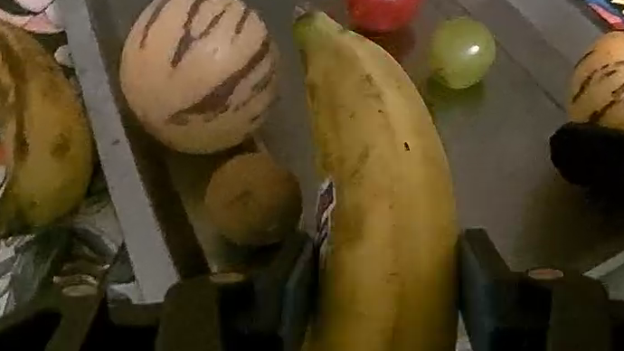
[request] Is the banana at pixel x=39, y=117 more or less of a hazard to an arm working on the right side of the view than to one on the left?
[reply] less
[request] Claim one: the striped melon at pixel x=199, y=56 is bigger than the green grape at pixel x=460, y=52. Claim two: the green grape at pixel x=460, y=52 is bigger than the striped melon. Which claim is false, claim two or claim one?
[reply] claim two
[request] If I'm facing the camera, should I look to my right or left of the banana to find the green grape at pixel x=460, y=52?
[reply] left
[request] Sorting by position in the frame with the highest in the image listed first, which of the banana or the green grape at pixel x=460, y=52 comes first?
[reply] the green grape
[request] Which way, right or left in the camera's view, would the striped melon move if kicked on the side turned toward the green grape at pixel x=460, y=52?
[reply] left
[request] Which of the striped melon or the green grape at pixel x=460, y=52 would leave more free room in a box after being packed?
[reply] the green grape
